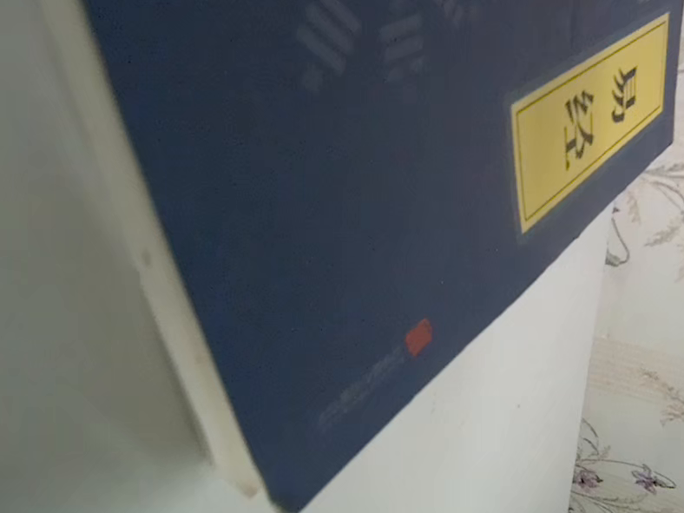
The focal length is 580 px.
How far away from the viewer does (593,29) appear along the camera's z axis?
0.468 ft

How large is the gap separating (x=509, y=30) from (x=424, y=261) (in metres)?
0.049

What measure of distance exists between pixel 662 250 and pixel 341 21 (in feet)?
0.739

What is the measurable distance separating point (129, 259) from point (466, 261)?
0.067 meters

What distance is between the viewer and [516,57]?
12.3 cm

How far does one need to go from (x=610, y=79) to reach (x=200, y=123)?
0.404ft

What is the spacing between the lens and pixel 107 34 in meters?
0.070

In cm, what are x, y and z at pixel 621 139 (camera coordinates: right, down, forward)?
(8.6, -3.4, 16.8)

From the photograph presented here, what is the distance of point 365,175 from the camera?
0.101 metres

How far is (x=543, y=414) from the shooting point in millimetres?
255

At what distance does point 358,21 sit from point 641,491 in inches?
14.21

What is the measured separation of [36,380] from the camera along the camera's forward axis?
90 mm

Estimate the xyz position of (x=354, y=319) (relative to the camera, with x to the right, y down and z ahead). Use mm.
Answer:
(3, 11, 107)

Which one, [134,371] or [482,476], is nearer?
[134,371]

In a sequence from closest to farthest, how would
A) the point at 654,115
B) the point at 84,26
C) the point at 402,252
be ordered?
the point at 84,26 < the point at 402,252 < the point at 654,115

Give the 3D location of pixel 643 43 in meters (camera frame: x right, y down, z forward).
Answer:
(0.090, -0.060, 0.164)

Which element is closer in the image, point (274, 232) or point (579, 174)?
point (274, 232)

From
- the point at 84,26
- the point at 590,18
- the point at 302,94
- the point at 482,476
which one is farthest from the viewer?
the point at 482,476

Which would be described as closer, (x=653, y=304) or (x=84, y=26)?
(x=84, y=26)

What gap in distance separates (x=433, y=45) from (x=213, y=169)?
4.7cm

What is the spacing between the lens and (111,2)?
7.0 cm

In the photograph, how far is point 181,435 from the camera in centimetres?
11.2

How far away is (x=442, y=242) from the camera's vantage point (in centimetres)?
11.9
